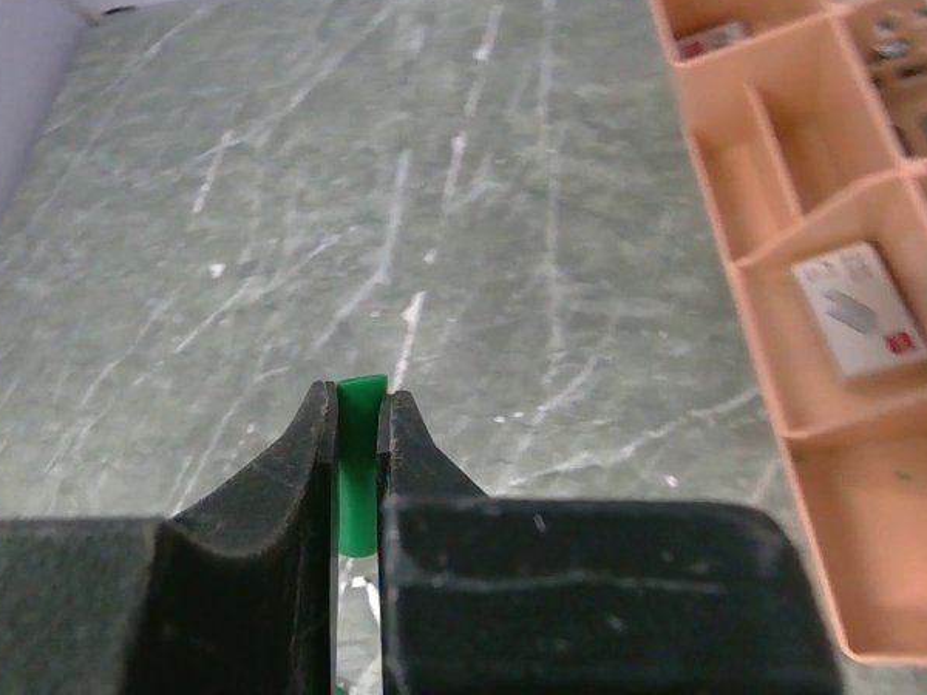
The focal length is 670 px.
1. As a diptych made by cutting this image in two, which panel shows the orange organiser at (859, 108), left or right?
right
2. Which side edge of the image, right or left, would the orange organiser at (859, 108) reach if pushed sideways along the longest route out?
left
